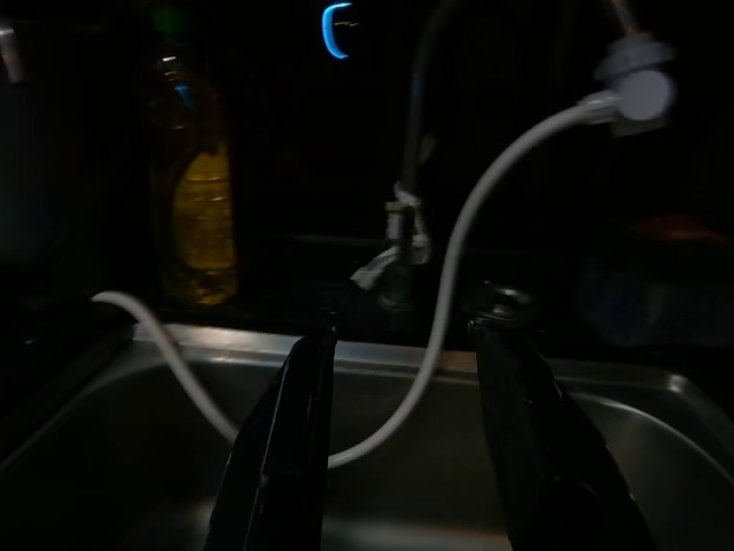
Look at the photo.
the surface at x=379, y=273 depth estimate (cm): 42
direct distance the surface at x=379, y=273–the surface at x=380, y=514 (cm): 24
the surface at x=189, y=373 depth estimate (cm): 42
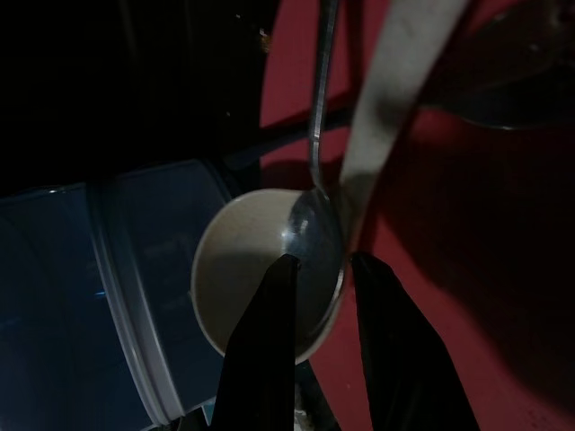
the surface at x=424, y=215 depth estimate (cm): 11
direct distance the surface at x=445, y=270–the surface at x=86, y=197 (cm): 23
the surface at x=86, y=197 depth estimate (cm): 25
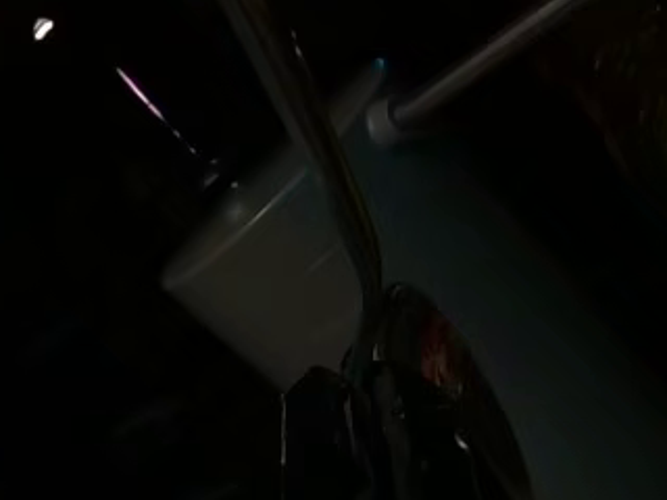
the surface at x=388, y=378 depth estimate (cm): 10
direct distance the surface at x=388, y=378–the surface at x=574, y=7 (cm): 21
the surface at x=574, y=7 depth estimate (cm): 27
